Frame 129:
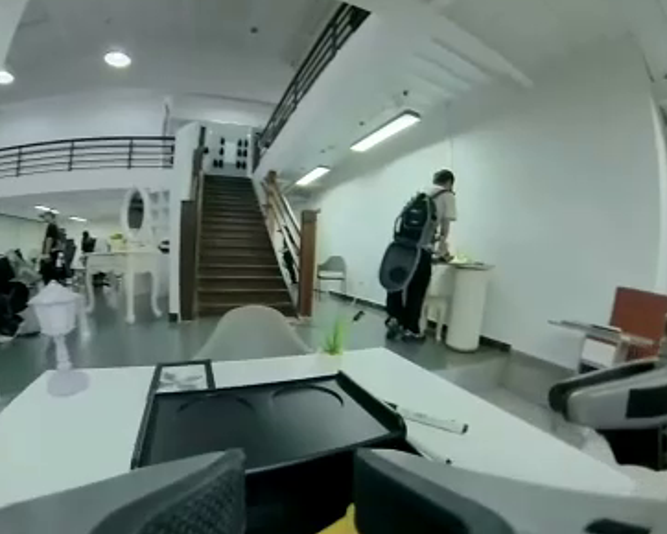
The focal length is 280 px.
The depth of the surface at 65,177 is 4.2 m.
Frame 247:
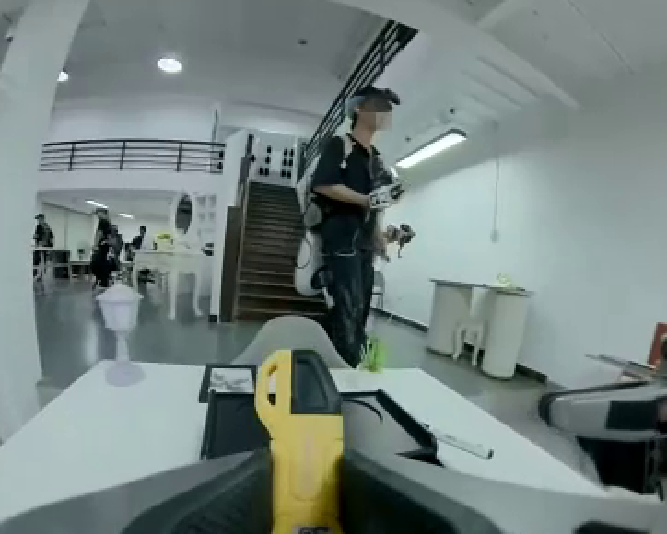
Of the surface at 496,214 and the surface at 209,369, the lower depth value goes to the surface at 209,369.
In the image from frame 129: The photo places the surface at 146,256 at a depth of 2.7 m.
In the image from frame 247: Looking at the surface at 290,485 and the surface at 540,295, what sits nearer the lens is the surface at 290,485.
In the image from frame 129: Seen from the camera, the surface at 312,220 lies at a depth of 3.4 m.
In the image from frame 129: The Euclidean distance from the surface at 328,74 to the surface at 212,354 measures 3.2 m.
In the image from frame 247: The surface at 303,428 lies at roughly 0.1 m from the camera.
